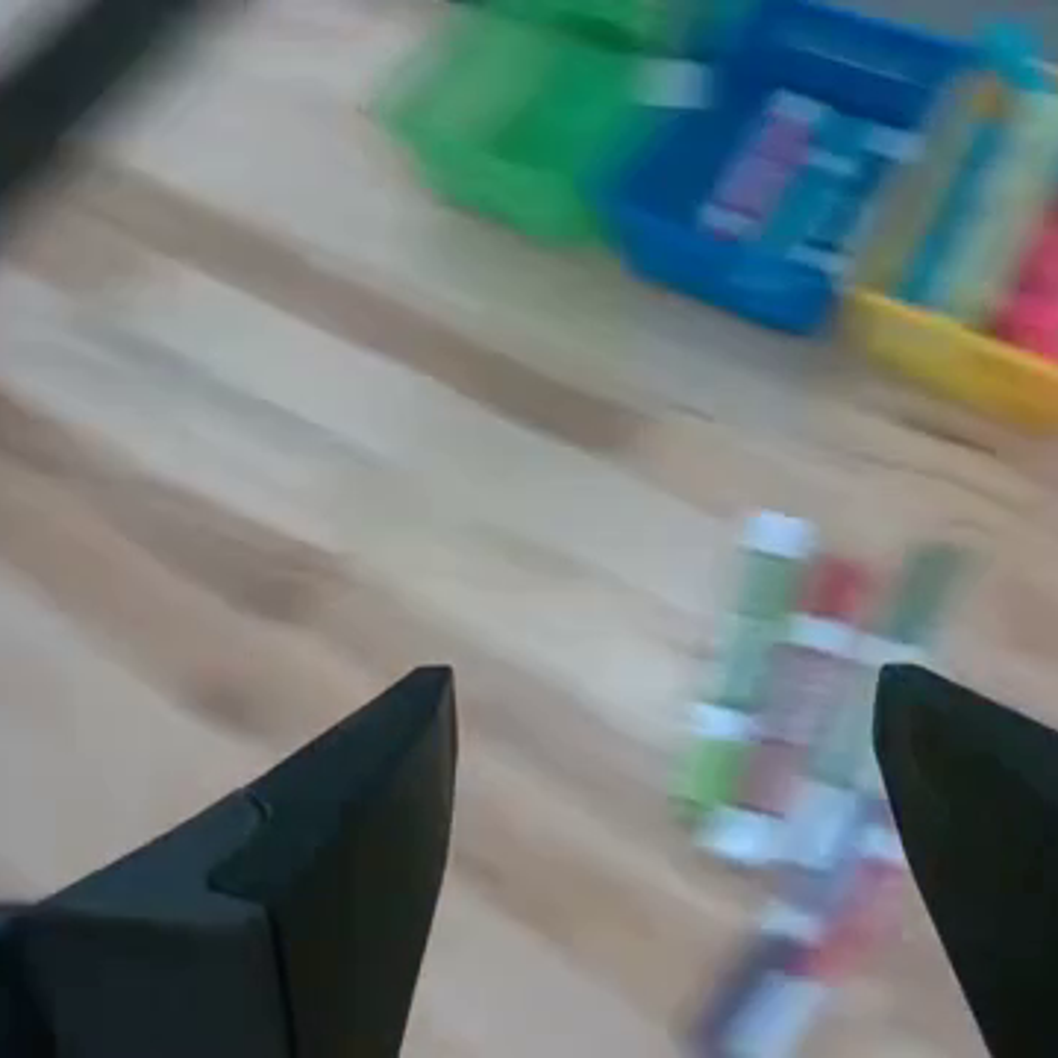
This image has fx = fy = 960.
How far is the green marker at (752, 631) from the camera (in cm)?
38.5
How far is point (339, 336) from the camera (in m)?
0.457
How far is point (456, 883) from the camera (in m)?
0.344
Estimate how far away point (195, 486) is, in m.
0.429
